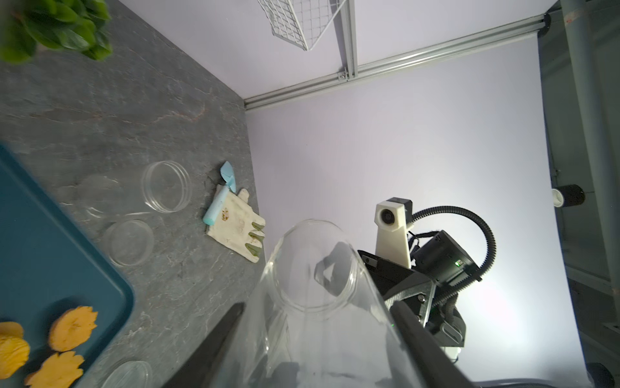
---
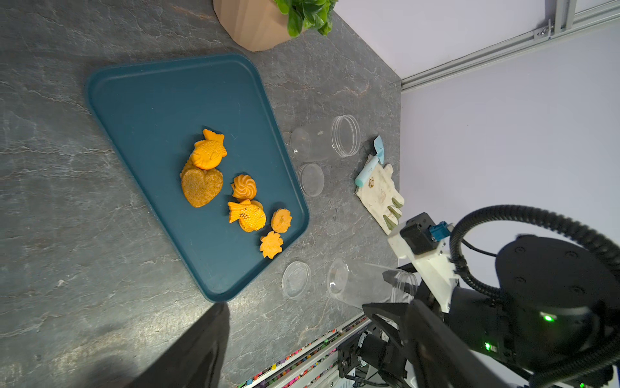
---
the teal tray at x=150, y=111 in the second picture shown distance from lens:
260 millimeters.
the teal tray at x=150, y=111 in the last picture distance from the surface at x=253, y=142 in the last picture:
138 millimeters.
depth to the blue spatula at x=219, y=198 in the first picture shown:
517 millimeters.
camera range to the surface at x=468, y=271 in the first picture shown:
275 millimeters.
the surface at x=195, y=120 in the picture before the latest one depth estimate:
508 millimeters.
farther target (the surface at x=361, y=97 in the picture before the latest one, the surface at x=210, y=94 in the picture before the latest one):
The surface at x=361, y=97 in the picture before the latest one.
